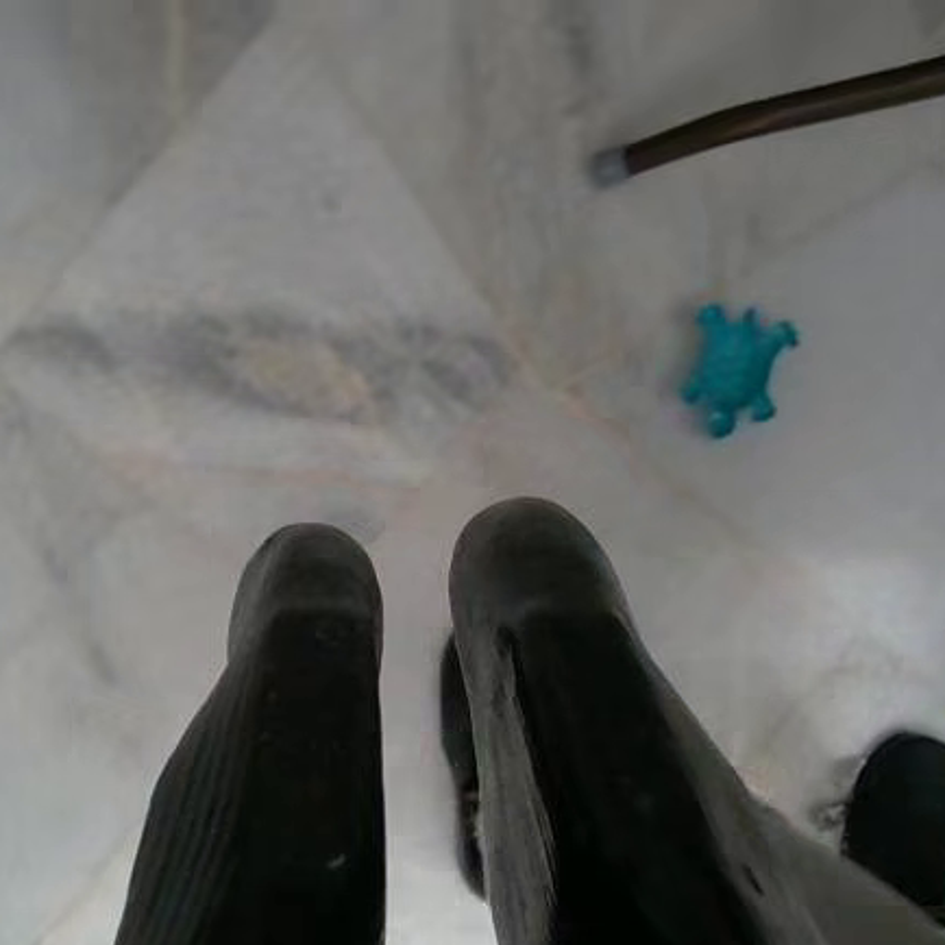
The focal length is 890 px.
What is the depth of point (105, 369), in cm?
67.1
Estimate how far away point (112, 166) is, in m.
0.679
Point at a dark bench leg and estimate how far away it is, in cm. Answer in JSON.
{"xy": [808, 99], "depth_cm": 53.3}
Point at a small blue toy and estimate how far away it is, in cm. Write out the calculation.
Position in the image: (737, 366)
Endpoints: (727, 434), (751, 310)
Apparent size = sqrt((751 - 727)^2 + (434 - 310)^2) = 126 px
Physical size: about 8.8 cm
Distance = focal length * physical size / apparent size = 890 * 8.8 / 126 = 62.2 cm
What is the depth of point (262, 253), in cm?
66.4
